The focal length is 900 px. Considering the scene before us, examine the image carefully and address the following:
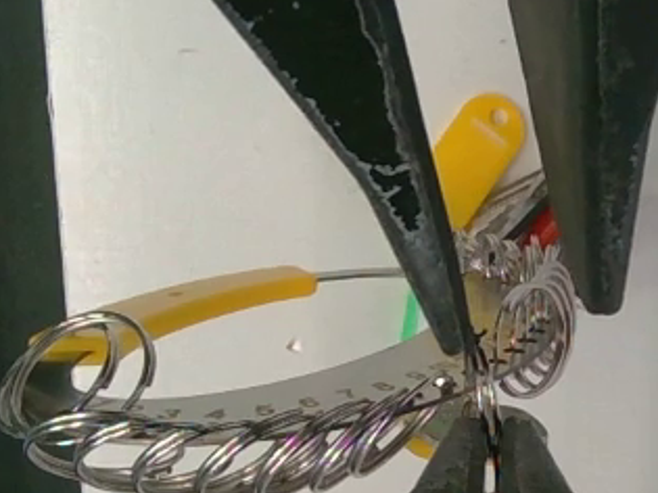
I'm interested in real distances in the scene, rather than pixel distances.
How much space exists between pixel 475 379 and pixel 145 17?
18.4 cm

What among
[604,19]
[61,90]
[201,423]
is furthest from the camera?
[61,90]

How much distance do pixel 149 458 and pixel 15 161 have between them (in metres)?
0.187

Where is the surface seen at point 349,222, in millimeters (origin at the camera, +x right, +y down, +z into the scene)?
(8, -7, 294)

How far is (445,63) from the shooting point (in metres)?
0.285

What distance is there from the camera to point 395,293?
29.8cm

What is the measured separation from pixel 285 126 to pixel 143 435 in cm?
16.7

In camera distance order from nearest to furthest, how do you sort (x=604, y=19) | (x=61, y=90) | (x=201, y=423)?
1. (x=604, y=19)
2. (x=201, y=423)
3. (x=61, y=90)

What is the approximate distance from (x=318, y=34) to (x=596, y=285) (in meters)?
0.058

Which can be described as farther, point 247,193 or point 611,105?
point 247,193

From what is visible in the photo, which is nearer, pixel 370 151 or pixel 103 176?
pixel 370 151

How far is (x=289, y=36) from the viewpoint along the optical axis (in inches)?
3.64

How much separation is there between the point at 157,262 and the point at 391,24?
0.215 metres

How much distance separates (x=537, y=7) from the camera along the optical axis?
0.111 m

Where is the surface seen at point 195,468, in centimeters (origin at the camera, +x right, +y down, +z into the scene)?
(-1.9, 3.3, 13.6)

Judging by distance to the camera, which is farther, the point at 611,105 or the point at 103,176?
the point at 103,176

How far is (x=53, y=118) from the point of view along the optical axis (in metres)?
0.292

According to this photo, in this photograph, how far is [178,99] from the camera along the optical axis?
0.290m

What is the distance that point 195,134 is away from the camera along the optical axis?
0.956 feet

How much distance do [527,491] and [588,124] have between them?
45 mm

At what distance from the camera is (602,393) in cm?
30.2

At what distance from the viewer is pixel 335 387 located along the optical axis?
14.2cm

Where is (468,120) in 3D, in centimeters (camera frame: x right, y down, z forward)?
(4.5, -4.0, 28.6)
